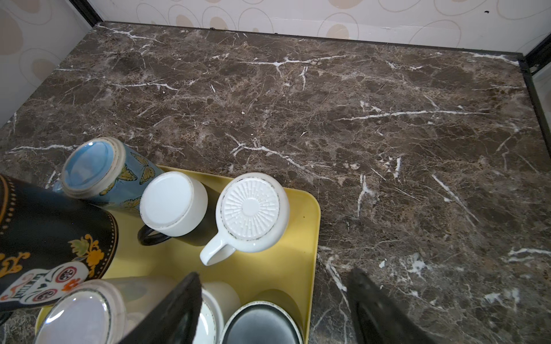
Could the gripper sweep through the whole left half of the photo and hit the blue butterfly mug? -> yes
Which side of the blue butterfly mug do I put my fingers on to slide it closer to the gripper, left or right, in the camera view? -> left
